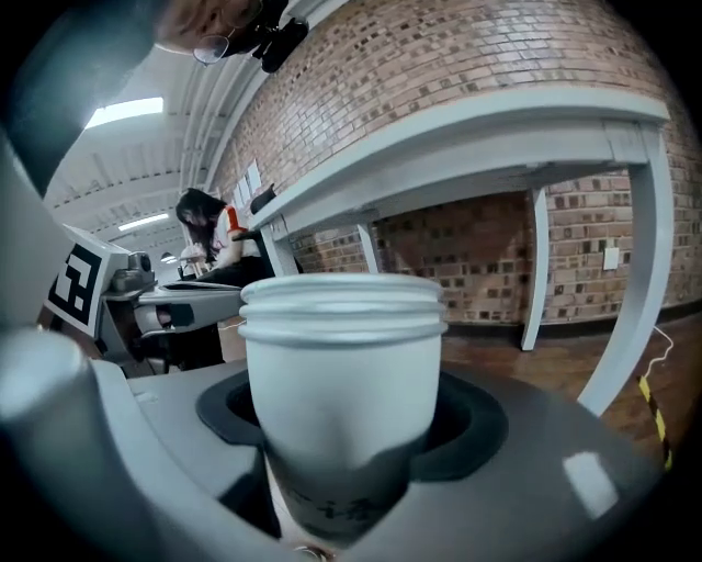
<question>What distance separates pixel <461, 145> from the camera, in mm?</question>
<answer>123 millimeters or so.</answer>
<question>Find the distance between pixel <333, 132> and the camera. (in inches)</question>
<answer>About 28.1 inches.</answer>
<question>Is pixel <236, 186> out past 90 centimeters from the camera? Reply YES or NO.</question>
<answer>YES</answer>
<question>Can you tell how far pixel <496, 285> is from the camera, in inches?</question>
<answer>About 21.1 inches.</answer>
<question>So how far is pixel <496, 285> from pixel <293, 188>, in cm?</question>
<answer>My estimate is 77.0 centimeters.</answer>
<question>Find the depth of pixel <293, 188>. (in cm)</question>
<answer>Around 24.1 centimeters.</answer>
